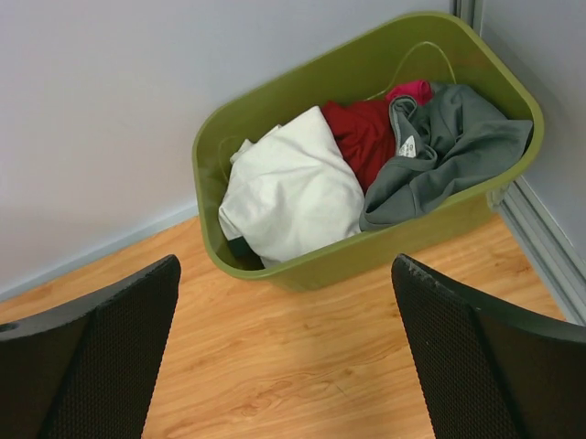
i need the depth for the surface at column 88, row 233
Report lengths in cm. 68.5
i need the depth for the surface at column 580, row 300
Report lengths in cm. 40.7
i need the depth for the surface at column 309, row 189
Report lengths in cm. 45.3
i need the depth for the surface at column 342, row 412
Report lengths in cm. 44.3
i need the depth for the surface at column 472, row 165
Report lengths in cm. 35.3
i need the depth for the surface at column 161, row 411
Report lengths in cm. 52.9
